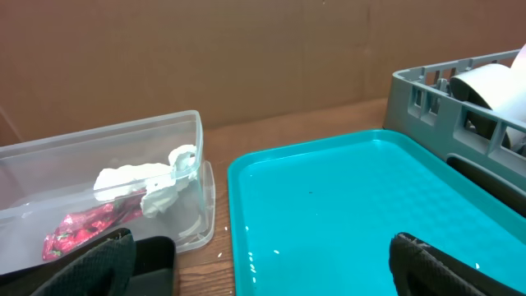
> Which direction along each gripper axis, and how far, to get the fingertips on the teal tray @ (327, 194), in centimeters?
Right by 8.8 cm, down by 14.7 cm and forward by 23.4 cm
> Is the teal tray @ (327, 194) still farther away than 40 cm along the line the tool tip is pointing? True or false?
False
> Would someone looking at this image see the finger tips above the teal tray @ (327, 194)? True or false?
False
